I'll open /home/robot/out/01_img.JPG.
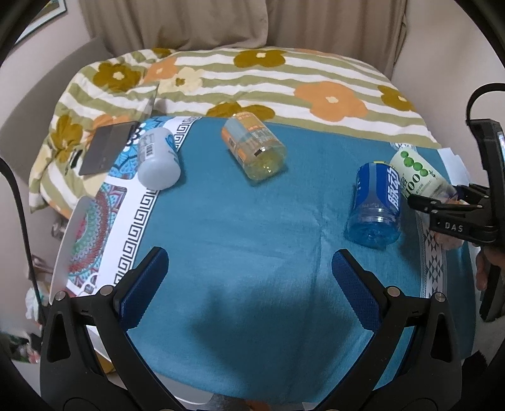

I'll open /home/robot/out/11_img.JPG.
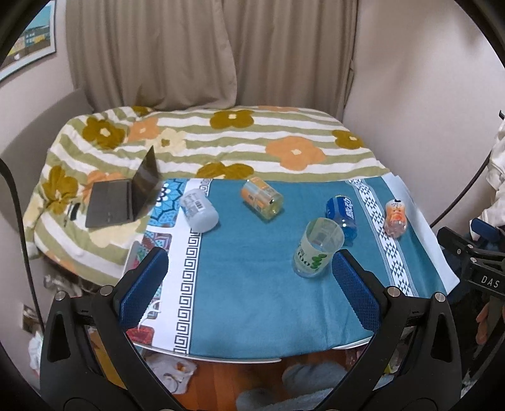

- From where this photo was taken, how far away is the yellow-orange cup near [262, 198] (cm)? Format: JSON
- {"estimate_cm": 38.9}
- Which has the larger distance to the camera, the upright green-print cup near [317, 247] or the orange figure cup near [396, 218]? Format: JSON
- {"estimate": "orange figure cup"}
